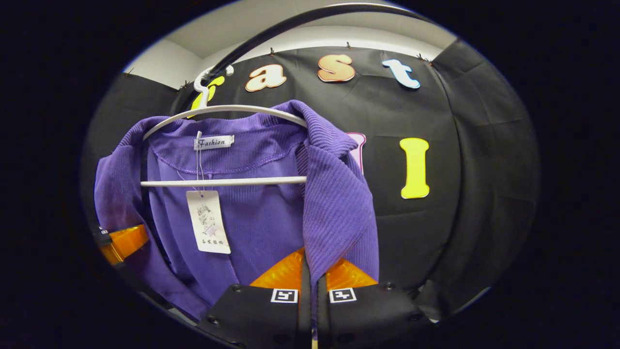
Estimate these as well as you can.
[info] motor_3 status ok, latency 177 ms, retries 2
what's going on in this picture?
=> a purple garment hangs on a white hanger in front of a black cloth backdrop with colorful letters on it, with black and orange gripper parts at the bottom.
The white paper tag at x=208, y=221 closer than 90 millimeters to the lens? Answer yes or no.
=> No
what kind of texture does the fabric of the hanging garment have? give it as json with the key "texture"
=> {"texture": "ribbed"}
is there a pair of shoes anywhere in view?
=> no, there aren't any shoes in view.
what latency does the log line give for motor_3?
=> the log line gives a latency of 177 ms.
